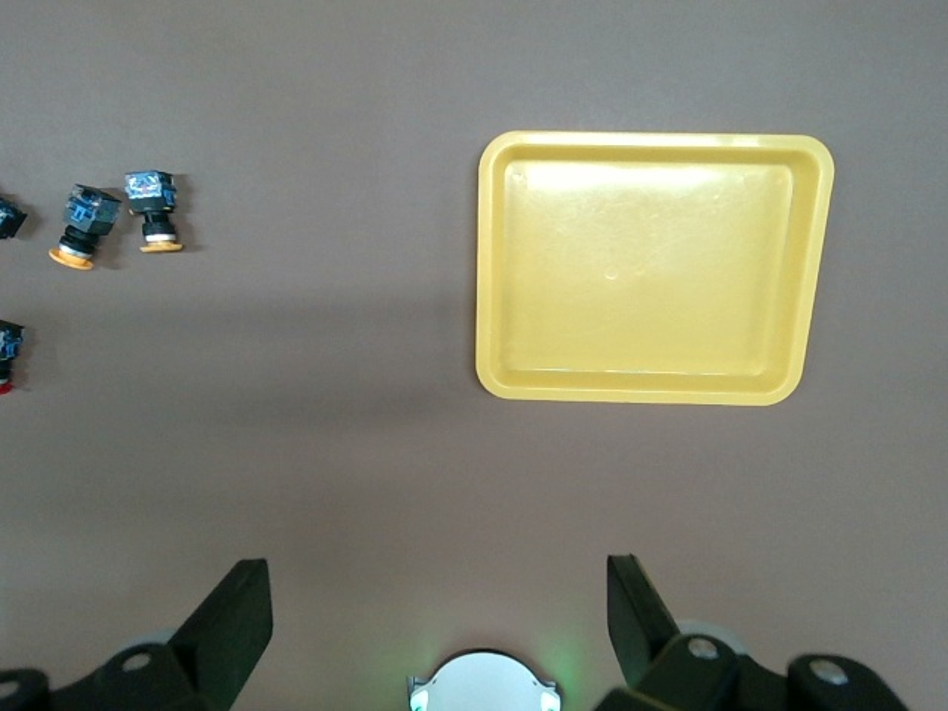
the yellow tray located at 649,259, width
(Unit: cm) Round it. Digits only. 33
